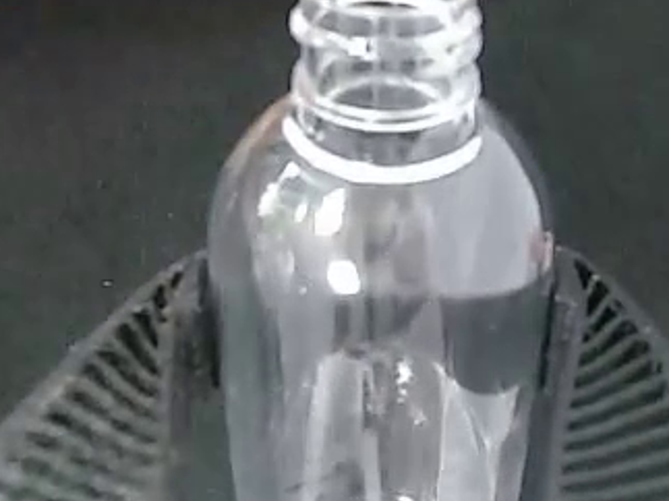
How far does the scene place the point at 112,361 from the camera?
4.42 inches

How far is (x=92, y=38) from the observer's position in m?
0.25

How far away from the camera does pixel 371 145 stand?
4.17 inches

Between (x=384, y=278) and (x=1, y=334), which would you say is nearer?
(x=384, y=278)

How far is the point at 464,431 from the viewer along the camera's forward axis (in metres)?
0.12

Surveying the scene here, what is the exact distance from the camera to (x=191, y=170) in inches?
9.95

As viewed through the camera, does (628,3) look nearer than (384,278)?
No

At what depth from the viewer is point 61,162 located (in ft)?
0.82

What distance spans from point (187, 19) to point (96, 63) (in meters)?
0.03

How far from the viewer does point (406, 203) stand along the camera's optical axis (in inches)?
4.26

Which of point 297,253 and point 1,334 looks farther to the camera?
point 1,334

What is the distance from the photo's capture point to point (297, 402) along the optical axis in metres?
0.12

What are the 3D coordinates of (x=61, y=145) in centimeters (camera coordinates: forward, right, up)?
(25.0, -7.2, 2.8)

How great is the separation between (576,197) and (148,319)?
16.7cm

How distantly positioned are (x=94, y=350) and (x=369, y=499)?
0.131ft

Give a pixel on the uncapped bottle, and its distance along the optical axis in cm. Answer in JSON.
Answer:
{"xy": [380, 195], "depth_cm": 10.8}

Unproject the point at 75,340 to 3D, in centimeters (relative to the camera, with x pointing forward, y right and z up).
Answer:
(24.6, -6.6, -2.2)

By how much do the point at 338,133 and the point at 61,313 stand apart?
16.0 cm
